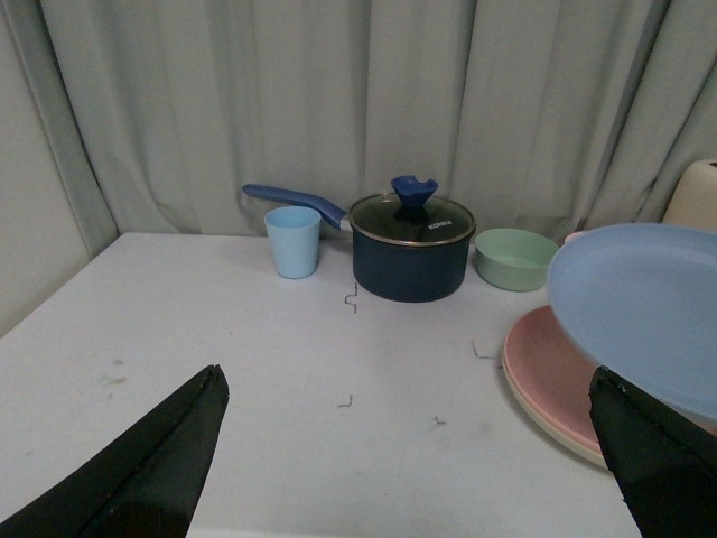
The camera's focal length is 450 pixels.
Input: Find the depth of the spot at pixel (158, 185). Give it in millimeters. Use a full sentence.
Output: Along the camera's viewing axis, the spot at pixel (158, 185) is 679 mm out.
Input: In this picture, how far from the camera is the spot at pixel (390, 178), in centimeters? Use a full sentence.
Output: From the lens, the spot at pixel (390, 178) is about 65.0 cm away.
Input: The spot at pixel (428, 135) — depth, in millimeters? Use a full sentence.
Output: From the viewpoint of this photo, the spot at pixel (428, 135) is 613 mm away.
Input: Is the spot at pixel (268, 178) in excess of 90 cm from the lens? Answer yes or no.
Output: No
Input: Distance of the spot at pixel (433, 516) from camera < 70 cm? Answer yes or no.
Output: Yes
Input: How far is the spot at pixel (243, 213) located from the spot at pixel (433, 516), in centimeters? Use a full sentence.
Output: The distance from the spot at pixel (243, 213) to the spot at pixel (433, 516) is 51.7 cm.
